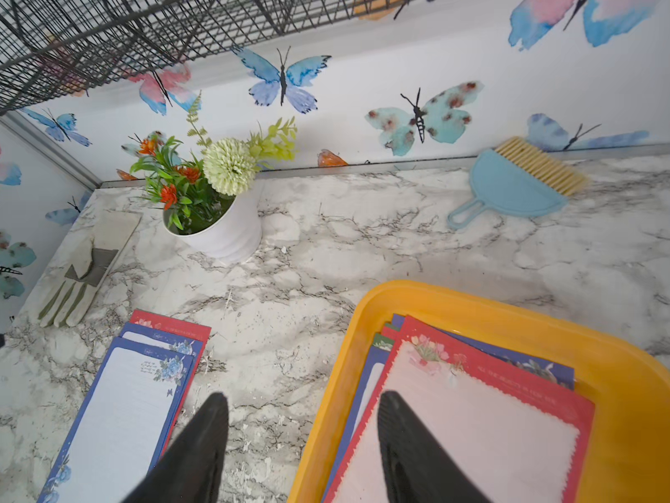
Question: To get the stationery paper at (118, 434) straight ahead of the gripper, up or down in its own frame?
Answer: Down.

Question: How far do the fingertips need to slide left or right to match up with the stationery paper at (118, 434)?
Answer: Left 24.8 centimeters.

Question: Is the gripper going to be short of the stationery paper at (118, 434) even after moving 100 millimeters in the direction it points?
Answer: Yes.

